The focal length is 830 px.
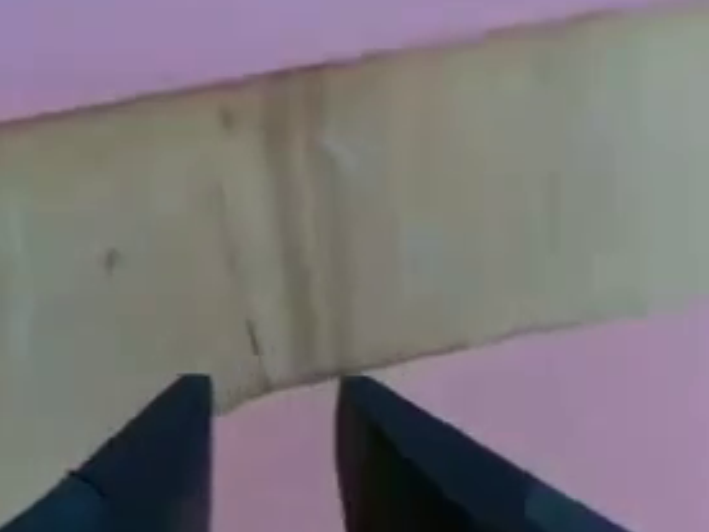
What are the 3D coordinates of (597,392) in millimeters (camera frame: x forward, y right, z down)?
(172, 46, 25)

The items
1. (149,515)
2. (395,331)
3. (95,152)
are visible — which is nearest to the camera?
(149,515)

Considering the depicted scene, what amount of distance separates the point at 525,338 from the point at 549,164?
33mm

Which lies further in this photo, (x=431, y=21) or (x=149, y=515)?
(x=431, y=21)

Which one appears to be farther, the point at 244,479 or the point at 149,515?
the point at 244,479

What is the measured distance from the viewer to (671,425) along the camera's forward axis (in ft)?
0.59

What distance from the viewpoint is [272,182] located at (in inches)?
5.59

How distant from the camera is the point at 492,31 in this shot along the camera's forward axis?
0.501ft

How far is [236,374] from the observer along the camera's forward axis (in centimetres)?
14.4

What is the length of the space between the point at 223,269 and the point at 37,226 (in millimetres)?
32

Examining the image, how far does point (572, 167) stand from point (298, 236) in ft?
0.18

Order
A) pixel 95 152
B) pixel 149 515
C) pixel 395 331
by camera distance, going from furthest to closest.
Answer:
pixel 395 331 > pixel 95 152 > pixel 149 515

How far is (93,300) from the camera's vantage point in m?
0.13

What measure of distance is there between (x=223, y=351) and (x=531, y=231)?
0.06 metres

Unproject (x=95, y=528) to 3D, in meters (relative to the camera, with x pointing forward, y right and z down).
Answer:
(0.062, -0.020, 0.021)

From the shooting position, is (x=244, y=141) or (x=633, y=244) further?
(x=633, y=244)

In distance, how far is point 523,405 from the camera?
0.545 ft

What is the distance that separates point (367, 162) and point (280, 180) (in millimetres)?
16

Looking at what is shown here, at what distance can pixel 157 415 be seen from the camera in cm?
8.8

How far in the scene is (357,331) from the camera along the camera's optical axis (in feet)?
0.50

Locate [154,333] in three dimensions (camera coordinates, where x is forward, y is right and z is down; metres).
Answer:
(0.138, -0.034, 0.012)

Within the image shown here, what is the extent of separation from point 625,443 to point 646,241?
40 millimetres

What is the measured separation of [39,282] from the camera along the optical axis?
0.13 m
